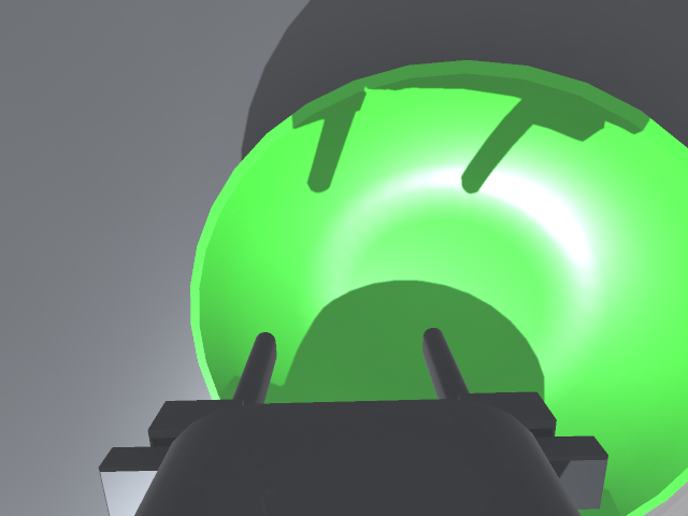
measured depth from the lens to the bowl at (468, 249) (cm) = 15.6
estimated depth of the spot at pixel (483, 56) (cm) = 14.0
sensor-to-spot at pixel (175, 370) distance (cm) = 20.3
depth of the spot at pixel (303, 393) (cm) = 17.7
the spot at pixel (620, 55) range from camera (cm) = 13.3
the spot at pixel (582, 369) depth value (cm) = 15.7
